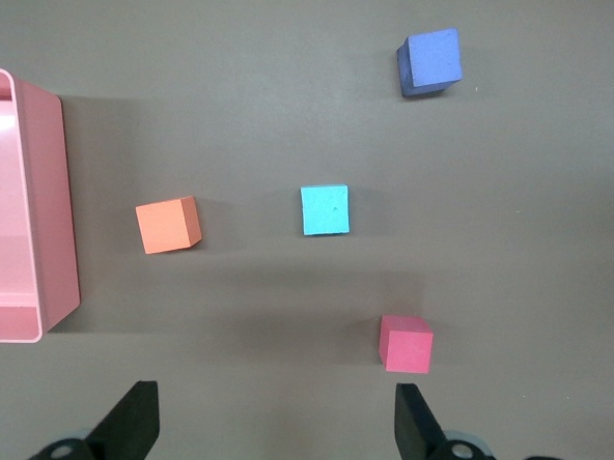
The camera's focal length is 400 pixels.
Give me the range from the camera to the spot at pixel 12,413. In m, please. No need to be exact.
About 0.61 m from the camera.

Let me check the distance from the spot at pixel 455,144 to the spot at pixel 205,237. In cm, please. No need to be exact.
Just about 37 cm.

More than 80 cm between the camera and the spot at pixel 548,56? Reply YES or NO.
NO

